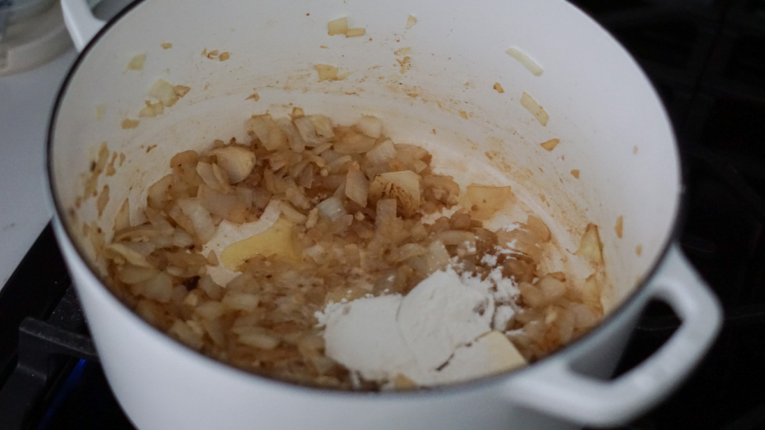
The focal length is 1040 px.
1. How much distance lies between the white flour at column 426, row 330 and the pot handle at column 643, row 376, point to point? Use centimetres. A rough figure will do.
About 13 centimeters.
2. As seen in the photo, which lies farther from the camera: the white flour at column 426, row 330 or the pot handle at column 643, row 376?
The white flour.
